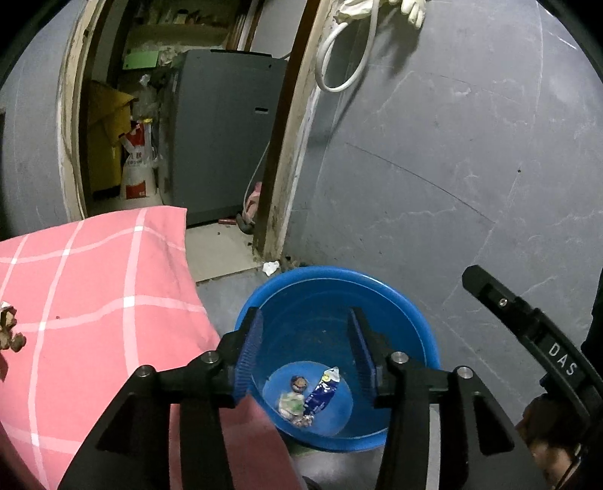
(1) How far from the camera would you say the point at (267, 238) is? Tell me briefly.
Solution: Close to 37.0 inches.
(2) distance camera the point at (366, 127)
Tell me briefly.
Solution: Looks like 24.1 inches.
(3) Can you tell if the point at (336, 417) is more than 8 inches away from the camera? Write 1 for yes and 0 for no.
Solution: 1
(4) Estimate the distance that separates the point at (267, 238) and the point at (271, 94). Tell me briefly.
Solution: Around 26.8 inches.
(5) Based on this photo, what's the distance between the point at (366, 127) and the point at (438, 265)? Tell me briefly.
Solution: Roughly 17.9 inches in a straight line.
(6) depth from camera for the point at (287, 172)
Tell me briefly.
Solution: Its depth is about 30.5 inches.
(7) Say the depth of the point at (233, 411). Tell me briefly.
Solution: 4.4 inches, roughly.
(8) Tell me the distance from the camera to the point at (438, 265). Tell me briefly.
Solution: The depth is 20.7 inches.
